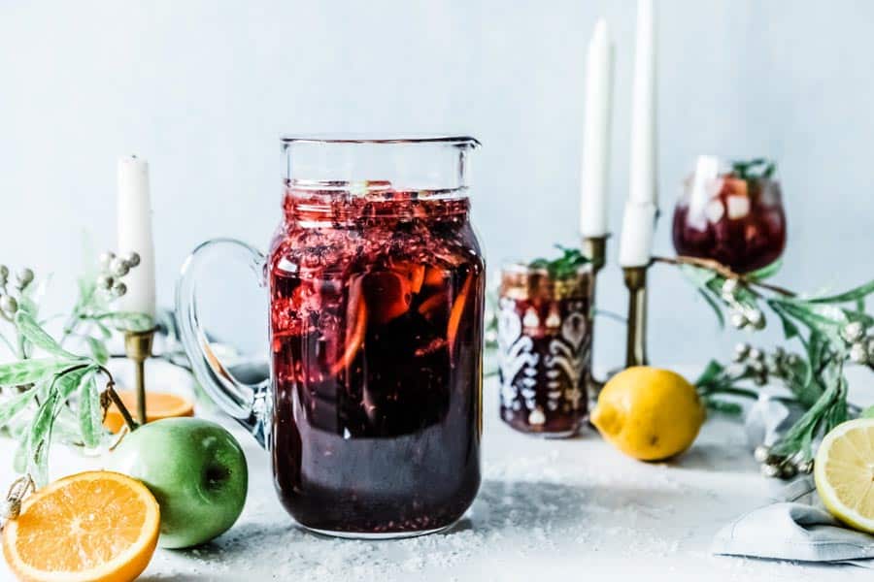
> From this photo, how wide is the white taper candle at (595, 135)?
20 mm.
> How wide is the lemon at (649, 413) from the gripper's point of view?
66 mm.
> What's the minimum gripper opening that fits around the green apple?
80 mm.
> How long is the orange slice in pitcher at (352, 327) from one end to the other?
59 mm.
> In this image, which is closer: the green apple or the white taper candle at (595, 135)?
The green apple.
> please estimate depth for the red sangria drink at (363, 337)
985 mm.
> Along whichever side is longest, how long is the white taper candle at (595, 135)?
171 mm.
